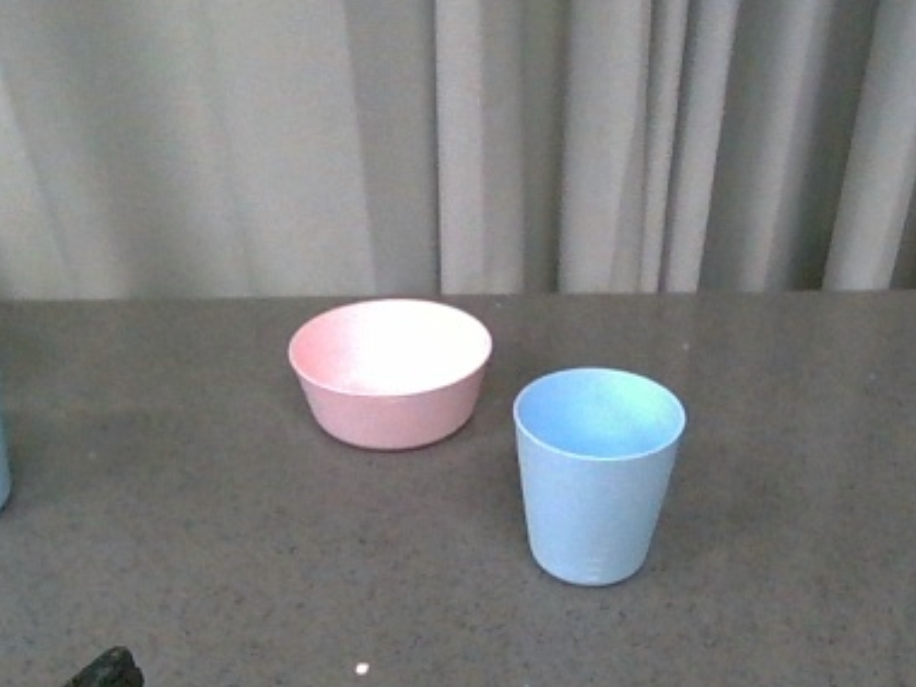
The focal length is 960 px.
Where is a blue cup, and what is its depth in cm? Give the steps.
Location: (596, 430)
Opposite edges: (600, 370), (600, 584)
Apparent size = 584 - 370 = 214 px
Actual size ≈ 10.3 cm
Depth = focal length · actual size / apparent size = 960 · 10.3 / 214 = 46.2 cm
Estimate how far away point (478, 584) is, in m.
0.461
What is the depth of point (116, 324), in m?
0.710
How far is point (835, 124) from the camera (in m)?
0.706
